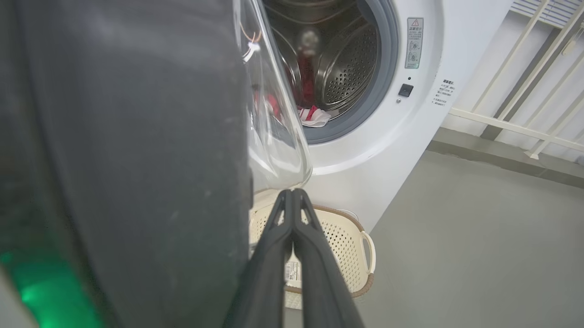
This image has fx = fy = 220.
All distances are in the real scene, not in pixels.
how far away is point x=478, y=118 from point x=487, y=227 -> 83.5 centimetres.
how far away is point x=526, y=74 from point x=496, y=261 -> 119.3 centimetres.
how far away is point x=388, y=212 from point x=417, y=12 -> 67.6 centimetres.
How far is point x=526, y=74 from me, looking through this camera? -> 122.5 centimetres.
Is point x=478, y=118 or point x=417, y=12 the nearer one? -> Point x=417, y=12.
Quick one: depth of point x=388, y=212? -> 86.7 centimetres.
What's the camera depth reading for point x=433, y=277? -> 67.9 centimetres.
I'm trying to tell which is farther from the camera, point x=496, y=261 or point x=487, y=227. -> Point x=487, y=227.
